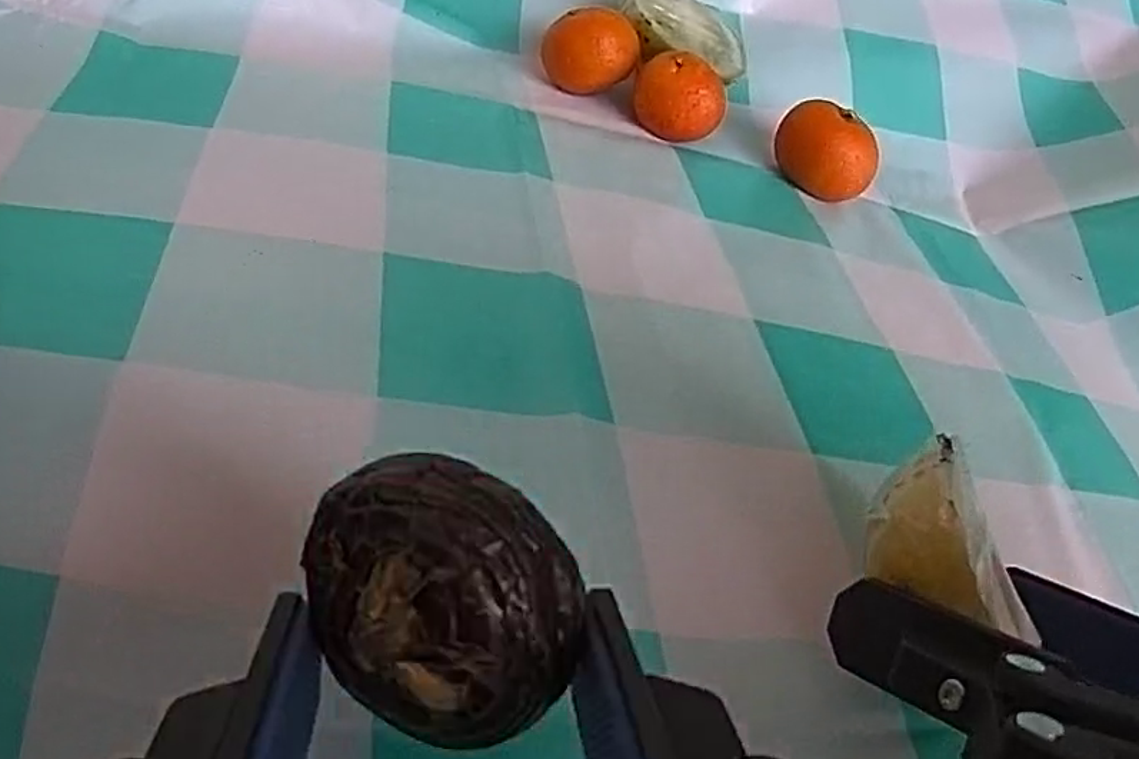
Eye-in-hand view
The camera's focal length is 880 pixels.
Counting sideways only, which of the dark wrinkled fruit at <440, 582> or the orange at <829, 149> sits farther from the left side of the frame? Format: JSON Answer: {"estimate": "the orange"}
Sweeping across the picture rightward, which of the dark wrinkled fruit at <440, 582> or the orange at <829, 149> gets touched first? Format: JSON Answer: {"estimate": "the dark wrinkled fruit"}
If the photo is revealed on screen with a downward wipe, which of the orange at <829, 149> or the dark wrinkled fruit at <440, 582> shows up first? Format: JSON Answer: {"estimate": "the orange"}
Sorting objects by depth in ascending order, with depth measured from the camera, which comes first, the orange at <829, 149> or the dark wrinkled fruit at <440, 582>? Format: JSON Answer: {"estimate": "the dark wrinkled fruit"}
